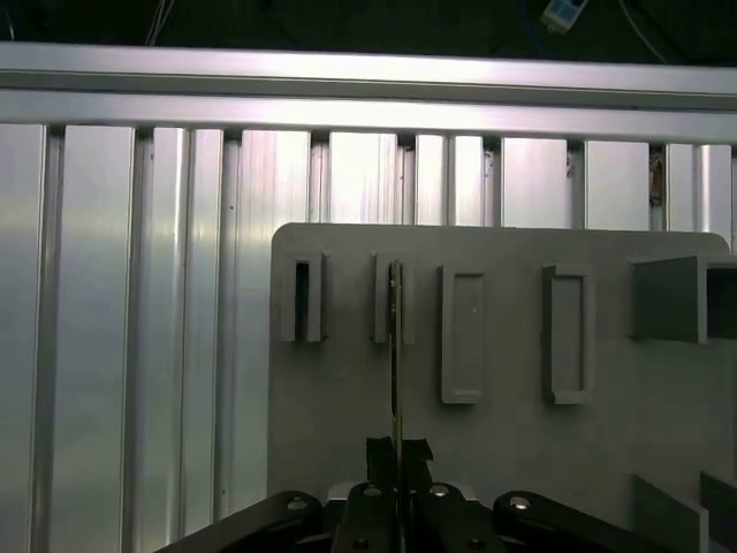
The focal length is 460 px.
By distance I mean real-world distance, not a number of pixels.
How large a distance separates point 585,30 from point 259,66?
113.8 cm

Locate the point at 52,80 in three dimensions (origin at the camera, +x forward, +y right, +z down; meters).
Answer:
(0.207, -0.145, -0.093)

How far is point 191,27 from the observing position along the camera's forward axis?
104.5 cm

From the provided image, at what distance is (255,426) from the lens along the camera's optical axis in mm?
203

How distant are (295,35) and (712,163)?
103.1 centimetres

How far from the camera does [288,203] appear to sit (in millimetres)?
208

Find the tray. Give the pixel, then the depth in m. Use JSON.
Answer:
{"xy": [507, 462], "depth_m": 0.199}

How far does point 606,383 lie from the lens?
0.201 metres

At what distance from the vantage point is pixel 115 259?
0.669 feet

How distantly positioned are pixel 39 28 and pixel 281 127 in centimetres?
121.8

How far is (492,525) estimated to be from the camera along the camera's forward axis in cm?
9.6

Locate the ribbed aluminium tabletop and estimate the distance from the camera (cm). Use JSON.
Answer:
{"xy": [139, 324], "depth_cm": 20.5}

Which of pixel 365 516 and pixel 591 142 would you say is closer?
pixel 365 516

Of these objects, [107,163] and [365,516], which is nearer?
[365,516]

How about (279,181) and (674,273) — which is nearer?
(674,273)

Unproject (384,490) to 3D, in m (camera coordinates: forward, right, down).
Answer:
(0.114, 0.004, 0.052)

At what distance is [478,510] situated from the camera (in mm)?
103

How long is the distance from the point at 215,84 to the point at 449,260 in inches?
5.29

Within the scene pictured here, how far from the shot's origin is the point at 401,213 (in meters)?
0.211
